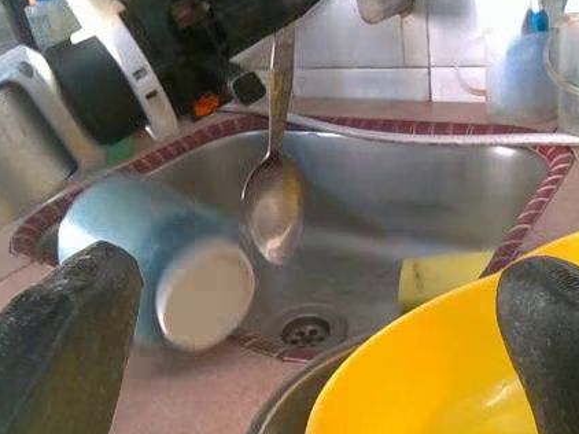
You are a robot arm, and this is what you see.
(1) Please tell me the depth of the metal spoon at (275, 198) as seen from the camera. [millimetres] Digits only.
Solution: 291
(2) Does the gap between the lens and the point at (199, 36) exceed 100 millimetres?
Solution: yes
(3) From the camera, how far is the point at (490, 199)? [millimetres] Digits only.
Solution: 517
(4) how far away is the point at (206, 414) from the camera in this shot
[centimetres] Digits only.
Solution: 25.2
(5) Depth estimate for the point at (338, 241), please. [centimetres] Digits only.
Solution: 65.2
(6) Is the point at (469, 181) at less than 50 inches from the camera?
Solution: yes
